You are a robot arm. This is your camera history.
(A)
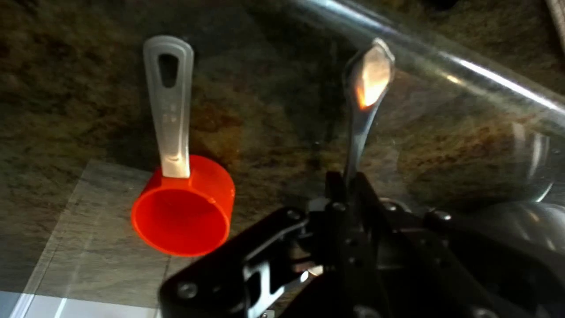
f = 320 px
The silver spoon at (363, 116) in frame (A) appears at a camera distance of 0.142 m.
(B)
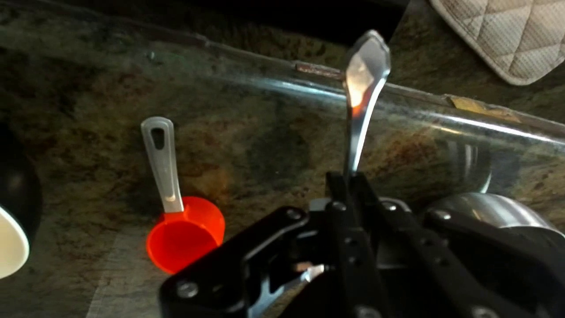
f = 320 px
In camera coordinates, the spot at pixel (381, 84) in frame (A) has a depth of 0.134 m.
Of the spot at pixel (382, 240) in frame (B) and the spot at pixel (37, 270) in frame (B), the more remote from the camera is the spot at pixel (37, 270) in frame (B).
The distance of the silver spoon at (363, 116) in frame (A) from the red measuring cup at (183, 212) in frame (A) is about 0.116 m.
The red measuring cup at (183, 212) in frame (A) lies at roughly 0.189 m from the camera.
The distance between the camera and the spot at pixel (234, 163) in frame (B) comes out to 0.237 m.
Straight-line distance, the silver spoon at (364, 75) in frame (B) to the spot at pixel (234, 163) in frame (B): 0.127 m.
